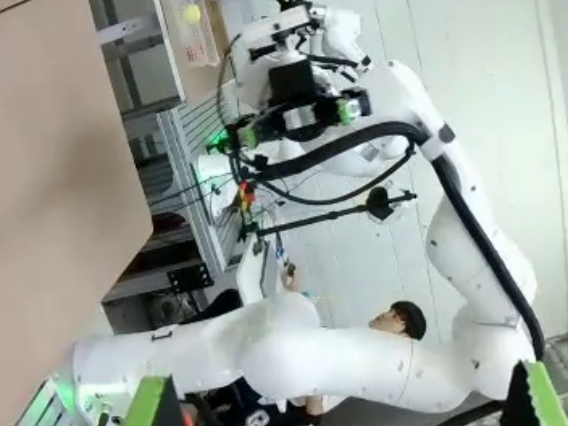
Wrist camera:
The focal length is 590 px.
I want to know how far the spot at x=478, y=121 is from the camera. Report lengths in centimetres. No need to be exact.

roughly 301 centimetres

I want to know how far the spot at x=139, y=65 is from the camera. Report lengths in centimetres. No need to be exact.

roughly 260 centimetres

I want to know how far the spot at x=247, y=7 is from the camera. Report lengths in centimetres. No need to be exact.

roughly 293 centimetres

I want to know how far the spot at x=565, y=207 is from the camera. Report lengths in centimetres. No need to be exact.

roughly 312 centimetres

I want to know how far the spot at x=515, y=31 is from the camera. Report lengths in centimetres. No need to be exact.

roughly 284 centimetres

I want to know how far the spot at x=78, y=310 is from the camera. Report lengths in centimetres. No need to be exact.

roughly 69 centimetres

